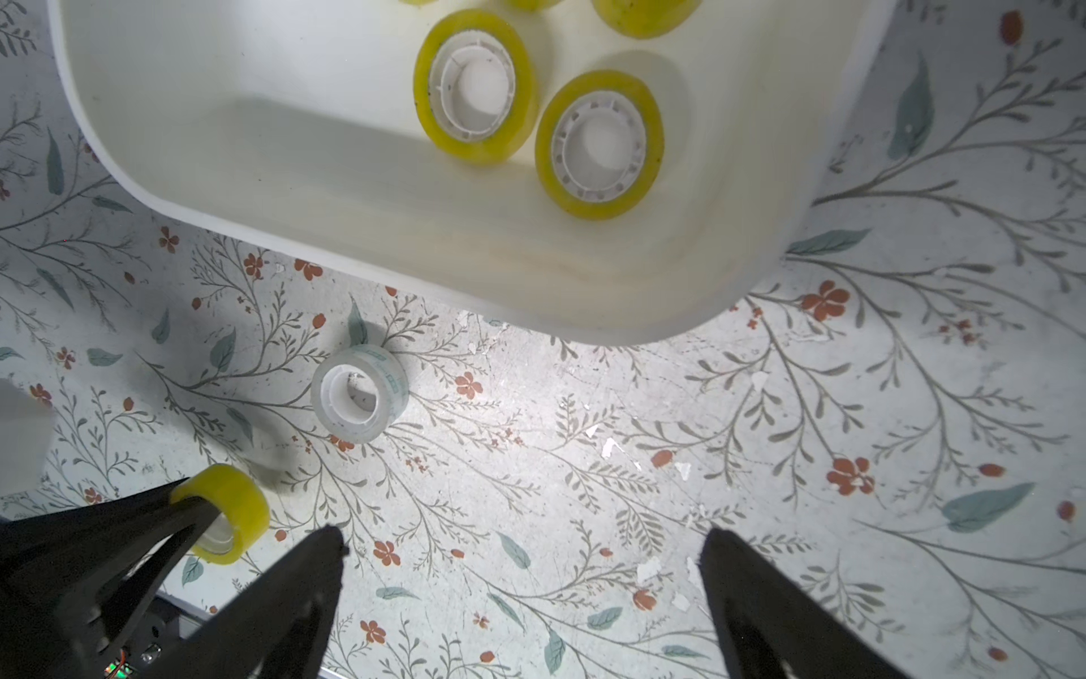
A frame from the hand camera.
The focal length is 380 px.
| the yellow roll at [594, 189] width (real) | 5 cm |
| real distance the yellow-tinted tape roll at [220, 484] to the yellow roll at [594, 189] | 24 cm |
